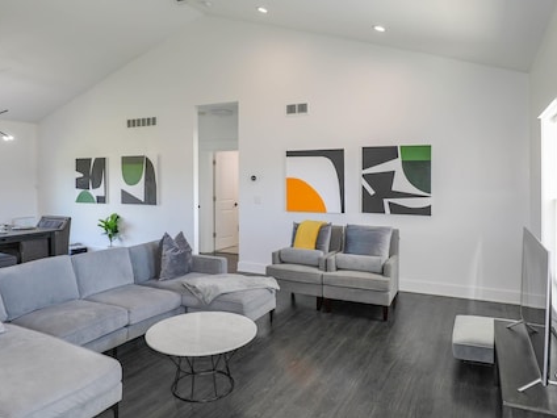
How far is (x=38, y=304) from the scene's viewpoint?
11.6 feet

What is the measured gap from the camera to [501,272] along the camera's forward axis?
567 cm

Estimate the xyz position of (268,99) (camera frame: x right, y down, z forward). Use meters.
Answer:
(-0.16, -1.69, 7.10)

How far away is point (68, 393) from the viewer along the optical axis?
2.22 m

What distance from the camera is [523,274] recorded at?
3187 mm

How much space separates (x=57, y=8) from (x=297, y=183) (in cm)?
409

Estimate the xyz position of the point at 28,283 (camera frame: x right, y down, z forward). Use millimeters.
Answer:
(-1979, 588, 3493)

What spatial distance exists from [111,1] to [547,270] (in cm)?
646

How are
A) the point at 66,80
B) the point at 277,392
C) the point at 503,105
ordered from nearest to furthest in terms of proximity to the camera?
the point at 277,392, the point at 503,105, the point at 66,80

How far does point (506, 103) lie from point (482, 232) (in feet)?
5.17

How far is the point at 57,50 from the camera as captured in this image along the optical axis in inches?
284

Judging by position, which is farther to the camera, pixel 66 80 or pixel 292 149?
pixel 66 80

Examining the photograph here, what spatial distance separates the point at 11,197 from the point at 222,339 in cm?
823

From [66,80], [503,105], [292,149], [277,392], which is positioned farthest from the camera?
[66,80]

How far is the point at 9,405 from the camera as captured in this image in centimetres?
205

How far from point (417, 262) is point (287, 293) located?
1.81 metres

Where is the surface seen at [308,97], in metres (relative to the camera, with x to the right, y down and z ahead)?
(0.43, -1.63, 6.79)

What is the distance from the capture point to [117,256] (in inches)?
172

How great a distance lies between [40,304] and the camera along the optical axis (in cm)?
354

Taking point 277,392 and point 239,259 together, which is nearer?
point 277,392

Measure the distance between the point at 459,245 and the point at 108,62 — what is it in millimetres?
6640

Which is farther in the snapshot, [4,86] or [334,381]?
[4,86]

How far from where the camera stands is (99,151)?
894 cm
